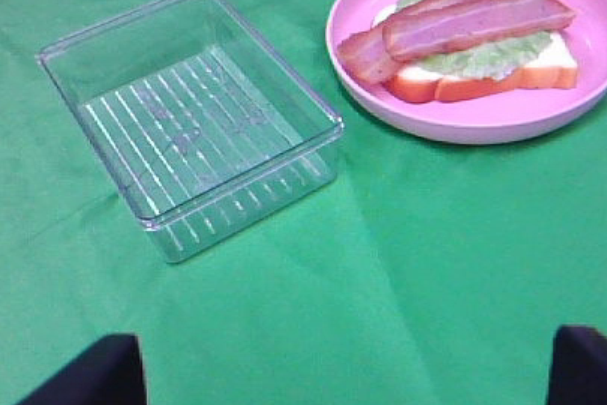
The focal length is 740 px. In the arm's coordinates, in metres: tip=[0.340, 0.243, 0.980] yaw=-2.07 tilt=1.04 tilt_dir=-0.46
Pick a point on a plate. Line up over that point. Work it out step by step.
Plate: at (511, 116)
Going straight down, the gripper lands: below the image
Offset right in the image ≈ 0.102 m
Offset up in the image ≈ 0.299 m
Image right, in the arm's axes = (cos(yaw), sin(yaw)) = (cos(-2.07), sin(-2.07)) = (-0.479, -0.878)
Image up, in the arm's axes = (-sin(yaw), cos(yaw)) = (0.878, -0.479)
Move = offset right × image right + offset up × image up = 0.102 × (-0.479, -0.878) + 0.299 × (0.878, -0.479) = (0.214, -0.233) m
Goal = tip + move = (0.340, 0.243) + (0.214, -0.233) = (0.554, 0.010) m
Length of the move = √(0.214² + (-0.233)²) = 0.316 m
Lined up before the move (within 0.02 m)? 0.316 ≥ 0.02, so no
